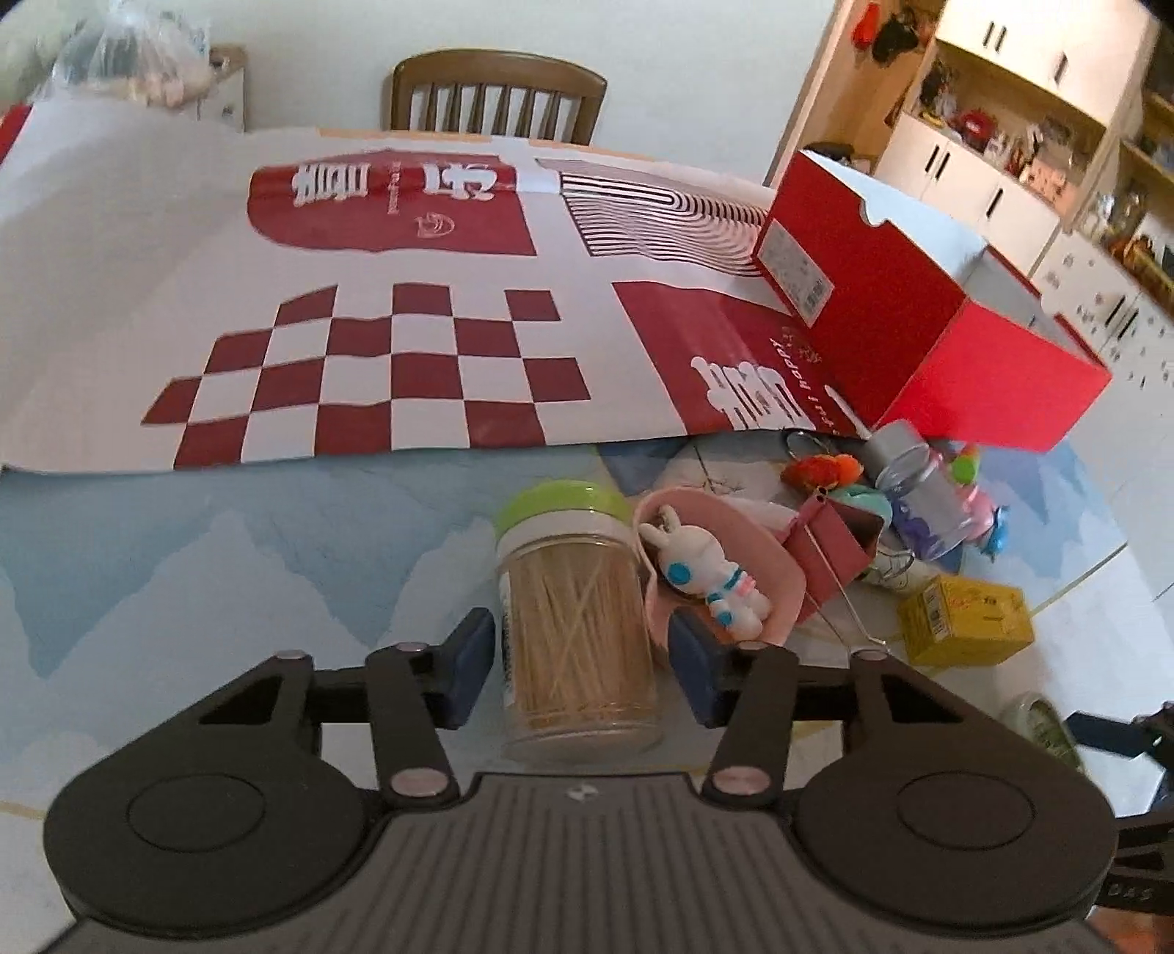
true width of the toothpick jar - 1.5 inches
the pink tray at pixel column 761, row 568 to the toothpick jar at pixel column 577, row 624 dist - 3.9 inches
